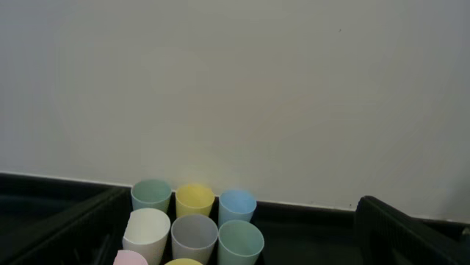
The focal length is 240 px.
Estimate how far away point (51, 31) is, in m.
0.396
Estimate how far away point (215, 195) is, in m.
0.529
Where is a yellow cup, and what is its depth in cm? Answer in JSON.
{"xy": [194, 195], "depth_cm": 48.5}
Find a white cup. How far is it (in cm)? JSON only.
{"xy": [147, 229], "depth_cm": 39.1}
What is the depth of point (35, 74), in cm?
41.9
